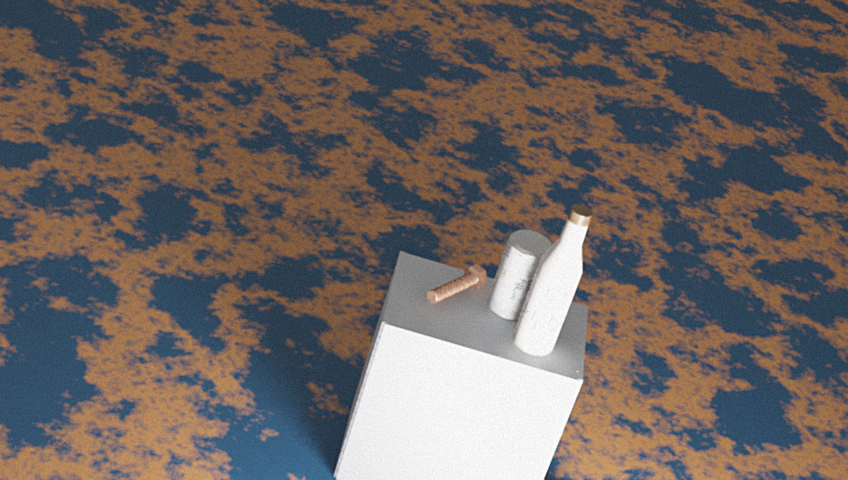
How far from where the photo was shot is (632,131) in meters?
3.74

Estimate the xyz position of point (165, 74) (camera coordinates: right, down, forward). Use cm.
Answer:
(-51.3, -32.8, 341.2)

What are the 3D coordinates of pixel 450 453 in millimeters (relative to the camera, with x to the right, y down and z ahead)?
(39, 312, 2511)

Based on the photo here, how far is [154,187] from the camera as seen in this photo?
3073mm

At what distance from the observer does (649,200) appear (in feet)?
11.51

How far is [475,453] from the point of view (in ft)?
8.22

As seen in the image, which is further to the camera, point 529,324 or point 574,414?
point 574,414

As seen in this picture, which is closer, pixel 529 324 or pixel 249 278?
pixel 529 324

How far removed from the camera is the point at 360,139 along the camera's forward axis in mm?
3404

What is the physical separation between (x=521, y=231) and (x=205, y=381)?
56.9cm

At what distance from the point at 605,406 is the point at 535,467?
413 mm

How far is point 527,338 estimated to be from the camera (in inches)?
95.64

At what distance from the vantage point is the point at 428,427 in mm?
2491

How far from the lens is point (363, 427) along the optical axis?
2.51m

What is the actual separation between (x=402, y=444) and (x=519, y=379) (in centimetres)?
21.3

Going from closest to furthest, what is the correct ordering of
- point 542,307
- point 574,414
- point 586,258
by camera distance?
1. point 542,307
2. point 574,414
3. point 586,258

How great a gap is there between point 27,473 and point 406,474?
1.792 feet

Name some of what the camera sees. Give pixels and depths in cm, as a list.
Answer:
- bolt (459, 284): 249.5 cm
